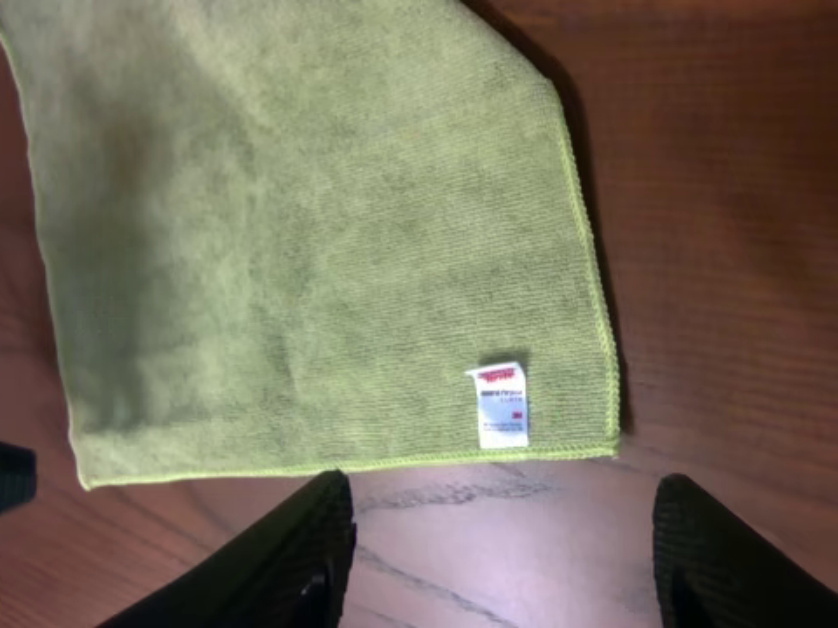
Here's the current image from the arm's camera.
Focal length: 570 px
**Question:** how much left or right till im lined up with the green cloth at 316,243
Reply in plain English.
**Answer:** 8.4 cm to the left or so.

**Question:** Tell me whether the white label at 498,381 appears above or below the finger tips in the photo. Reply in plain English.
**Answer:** In the photo, the white label at 498,381 is above the finger tips.

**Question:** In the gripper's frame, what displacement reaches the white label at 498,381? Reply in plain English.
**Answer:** Move 0.1 cm to the left, 5.0 cm down and 12.6 cm forward.

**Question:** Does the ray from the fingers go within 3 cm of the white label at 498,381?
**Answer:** Nope.

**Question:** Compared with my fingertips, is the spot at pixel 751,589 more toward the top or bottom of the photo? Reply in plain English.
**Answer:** The spot at pixel 751,589 is nearer the bottom of the photo than the fingertips.

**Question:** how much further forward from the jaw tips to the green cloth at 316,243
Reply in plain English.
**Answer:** 17.5 cm forward.

